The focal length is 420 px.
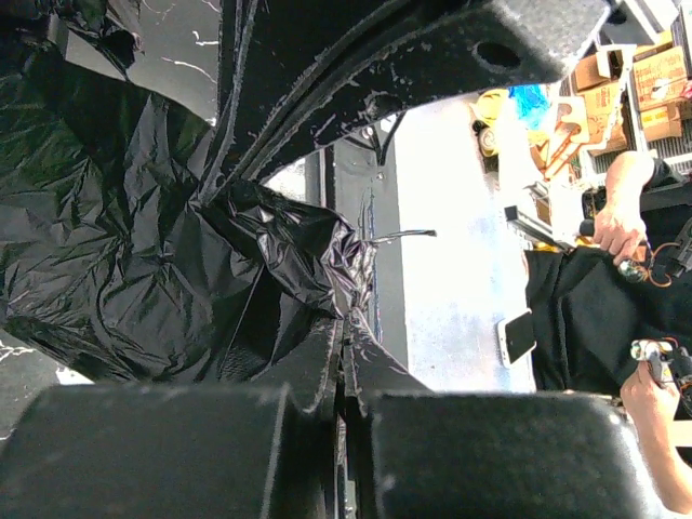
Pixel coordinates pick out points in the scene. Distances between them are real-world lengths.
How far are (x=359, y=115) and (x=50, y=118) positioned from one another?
17.4 cm

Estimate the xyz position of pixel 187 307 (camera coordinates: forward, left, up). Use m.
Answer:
(0.159, 0.060, -0.017)

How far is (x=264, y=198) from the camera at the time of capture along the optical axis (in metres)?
0.138

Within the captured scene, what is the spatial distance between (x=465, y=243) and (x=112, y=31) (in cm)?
57.3

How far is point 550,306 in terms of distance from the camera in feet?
3.200

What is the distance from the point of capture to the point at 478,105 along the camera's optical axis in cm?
78.6

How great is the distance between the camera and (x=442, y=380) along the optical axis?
0.570m

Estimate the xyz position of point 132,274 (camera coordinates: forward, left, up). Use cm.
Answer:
(16.6, 8.5, -0.4)

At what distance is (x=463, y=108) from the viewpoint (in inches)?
29.78

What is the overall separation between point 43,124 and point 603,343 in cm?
100.8

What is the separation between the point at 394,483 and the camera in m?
0.031

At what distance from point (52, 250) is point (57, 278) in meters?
0.014

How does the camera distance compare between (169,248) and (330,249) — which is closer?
(330,249)

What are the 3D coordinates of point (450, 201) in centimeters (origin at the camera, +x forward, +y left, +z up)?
(66.2, -16.1, 9.7)

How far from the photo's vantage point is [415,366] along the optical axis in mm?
523

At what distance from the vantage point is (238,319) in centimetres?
15.3

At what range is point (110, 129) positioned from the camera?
0.193 meters

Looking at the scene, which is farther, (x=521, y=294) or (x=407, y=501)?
(x=521, y=294)

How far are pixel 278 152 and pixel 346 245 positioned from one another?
0.037m

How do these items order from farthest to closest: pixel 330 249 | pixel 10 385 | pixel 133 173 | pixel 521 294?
pixel 521 294
pixel 10 385
pixel 133 173
pixel 330 249

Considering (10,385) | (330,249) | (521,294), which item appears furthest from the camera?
(521,294)

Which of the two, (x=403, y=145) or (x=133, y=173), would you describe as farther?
(x=403, y=145)

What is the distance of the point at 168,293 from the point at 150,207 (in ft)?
0.127
